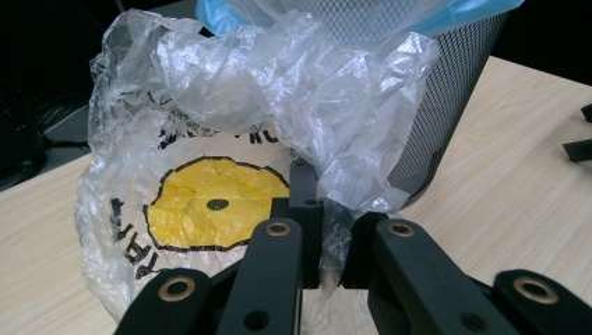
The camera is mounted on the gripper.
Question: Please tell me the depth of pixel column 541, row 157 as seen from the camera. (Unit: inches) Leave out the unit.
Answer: 14.9

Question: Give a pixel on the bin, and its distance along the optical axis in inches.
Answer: column 447, row 90, 9.2 inches

